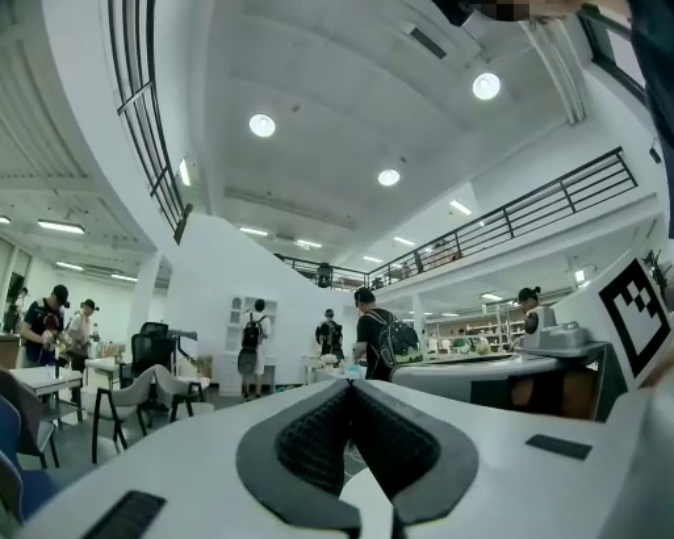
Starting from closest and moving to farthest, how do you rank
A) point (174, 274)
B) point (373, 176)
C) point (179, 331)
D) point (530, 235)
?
point (179, 331), point (530, 235), point (174, 274), point (373, 176)

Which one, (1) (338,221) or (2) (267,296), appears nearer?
(2) (267,296)

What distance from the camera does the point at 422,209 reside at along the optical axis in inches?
252.26

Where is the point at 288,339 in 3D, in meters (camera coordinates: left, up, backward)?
(1.131, -1.611, -4.376)

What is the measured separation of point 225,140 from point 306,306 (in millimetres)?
5235

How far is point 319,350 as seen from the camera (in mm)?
4783

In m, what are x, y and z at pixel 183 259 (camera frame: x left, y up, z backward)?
(3.436, 0.254, -3.888)

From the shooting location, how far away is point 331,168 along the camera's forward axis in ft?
19.708

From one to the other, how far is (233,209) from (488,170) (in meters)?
9.185

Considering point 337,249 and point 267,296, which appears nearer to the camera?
point 267,296

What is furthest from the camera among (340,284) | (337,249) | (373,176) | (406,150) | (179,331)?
(337,249)

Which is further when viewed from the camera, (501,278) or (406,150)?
(406,150)

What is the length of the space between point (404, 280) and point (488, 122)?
16.603 feet

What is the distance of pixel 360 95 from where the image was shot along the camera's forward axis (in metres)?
3.809

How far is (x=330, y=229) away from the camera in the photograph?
9.192m

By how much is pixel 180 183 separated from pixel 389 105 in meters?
6.737

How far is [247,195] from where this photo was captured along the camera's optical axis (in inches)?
281.20

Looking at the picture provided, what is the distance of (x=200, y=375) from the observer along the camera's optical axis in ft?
9.129

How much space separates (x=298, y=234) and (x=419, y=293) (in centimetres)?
648.4

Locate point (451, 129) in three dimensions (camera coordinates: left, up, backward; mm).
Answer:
(-2922, 3717, -4183)

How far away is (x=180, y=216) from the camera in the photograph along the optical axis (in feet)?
13.446

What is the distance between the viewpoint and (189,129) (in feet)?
11.358

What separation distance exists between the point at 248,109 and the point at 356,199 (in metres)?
4.511
